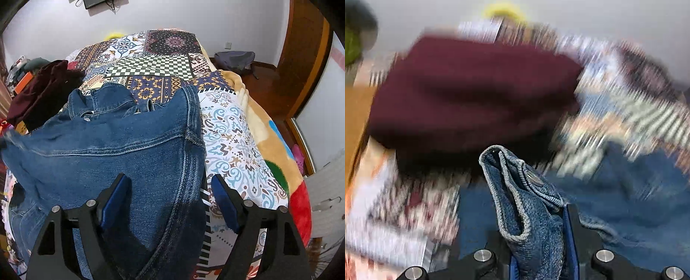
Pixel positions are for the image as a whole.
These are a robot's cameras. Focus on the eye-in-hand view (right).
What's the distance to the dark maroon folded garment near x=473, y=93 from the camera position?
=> 23.4 cm
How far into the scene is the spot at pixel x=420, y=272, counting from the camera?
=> 6.4 cm
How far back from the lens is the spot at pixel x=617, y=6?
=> 119.8 cm
